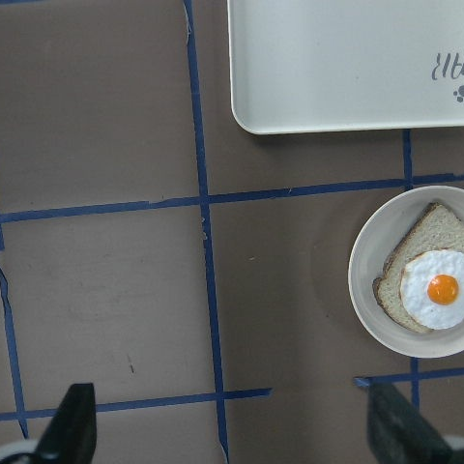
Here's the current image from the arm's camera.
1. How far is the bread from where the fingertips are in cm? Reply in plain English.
The bread sits 44.2 cm from the gripper's fingertips.
